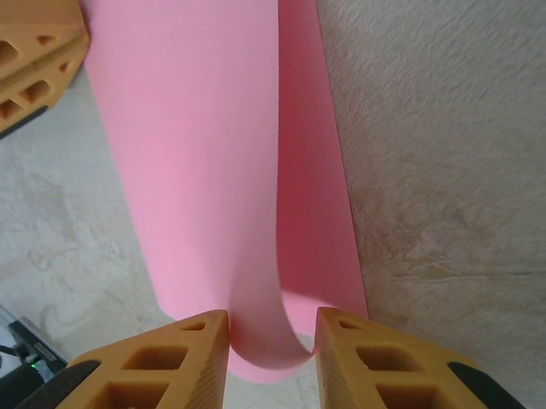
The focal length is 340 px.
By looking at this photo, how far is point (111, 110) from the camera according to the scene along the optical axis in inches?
5.06

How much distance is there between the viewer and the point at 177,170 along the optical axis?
0.115m

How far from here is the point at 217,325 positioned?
8.0 centimetres

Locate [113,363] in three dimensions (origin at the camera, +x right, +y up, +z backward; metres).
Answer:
(-0.030, -0.031, -0.063)

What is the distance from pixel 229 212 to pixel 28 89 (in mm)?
89

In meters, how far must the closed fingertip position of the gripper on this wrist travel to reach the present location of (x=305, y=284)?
0.014

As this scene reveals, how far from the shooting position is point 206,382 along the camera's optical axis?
67mm

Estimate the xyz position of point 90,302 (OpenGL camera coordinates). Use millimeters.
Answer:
(-127, -70, -233)

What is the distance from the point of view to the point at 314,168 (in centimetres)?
8.4

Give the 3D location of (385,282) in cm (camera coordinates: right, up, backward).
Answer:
(3.0, -2.1, -8.7)

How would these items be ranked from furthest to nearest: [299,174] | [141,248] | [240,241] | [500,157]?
[141,248] > [240,241] > [299,174] > [500,157]

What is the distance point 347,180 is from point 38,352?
0.443 m

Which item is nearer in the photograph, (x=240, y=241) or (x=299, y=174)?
(x=299, y=174)

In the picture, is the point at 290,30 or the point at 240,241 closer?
the point at 290,30

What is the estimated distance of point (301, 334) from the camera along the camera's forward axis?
10.9 centimetres

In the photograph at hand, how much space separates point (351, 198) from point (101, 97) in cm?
10.6

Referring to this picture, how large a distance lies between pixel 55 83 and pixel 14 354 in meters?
0.454

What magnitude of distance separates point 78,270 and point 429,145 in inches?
9.04

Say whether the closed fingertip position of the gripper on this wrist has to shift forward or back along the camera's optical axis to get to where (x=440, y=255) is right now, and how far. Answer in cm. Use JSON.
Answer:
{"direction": "back", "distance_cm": 1.8}

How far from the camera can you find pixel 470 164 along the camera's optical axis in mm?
66

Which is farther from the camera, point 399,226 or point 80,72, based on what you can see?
point 80,72

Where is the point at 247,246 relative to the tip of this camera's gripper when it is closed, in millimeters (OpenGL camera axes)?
(-8, 20, -12)

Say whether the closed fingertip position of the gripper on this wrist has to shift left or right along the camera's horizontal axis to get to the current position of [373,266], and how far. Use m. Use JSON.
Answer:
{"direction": "right", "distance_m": 0.026}

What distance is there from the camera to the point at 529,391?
7.6 cm

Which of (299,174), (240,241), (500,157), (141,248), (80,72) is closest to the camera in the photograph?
(500,157)

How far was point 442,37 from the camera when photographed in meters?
0.061

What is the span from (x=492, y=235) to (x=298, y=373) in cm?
8.7
